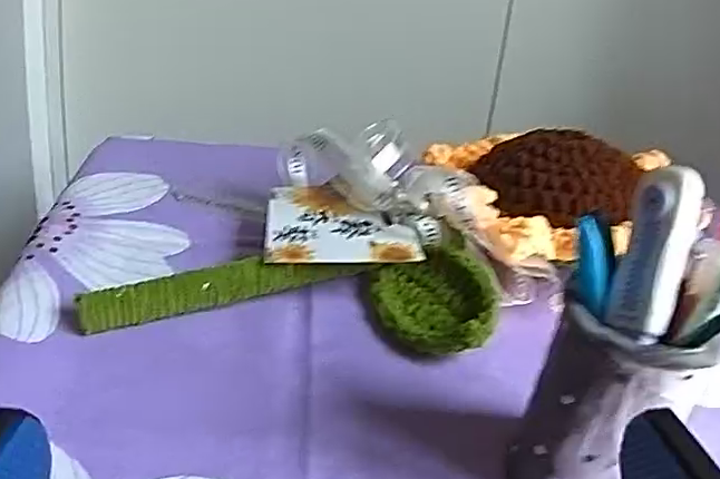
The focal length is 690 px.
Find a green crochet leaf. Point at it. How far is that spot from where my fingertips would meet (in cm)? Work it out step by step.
Where the fingertips would meet: pixel (343, 398), depth ≈ 13.1 cm
Green crochet leaf: pixel (436, 301), depth ≈ 38.5 cm
Forward = object depth - fingertip depth = 38.5 - 13.1 = 25.4 cm
Right of the fingertips ≈ 5.2 cm
Down from the fingertips ≈ 1.1 cm
Total distance = √(forward² + right² + down²) = √(25.4² + 5.2² + 1.1²) = 26.0 cm
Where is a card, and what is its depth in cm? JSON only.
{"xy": [341, 240], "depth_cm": 40.6}
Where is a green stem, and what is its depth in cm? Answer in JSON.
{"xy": [207, 295], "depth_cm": 37.1}
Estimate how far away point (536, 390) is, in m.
0.274
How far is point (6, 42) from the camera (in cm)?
65.9
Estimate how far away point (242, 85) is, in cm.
77.0
